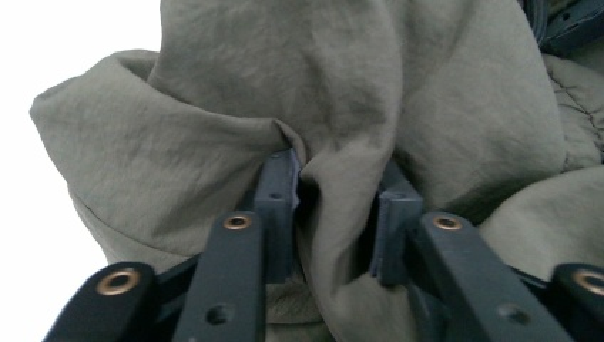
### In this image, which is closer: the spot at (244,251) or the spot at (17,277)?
spot at (244,251)

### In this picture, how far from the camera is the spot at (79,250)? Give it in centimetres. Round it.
13

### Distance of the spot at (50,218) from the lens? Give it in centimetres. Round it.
14

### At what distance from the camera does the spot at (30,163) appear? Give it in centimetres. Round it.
15

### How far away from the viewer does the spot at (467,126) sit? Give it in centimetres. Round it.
11

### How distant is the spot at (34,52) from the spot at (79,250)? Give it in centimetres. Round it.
14

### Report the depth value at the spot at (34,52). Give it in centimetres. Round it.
19

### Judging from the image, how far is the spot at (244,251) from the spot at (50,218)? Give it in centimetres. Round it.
13

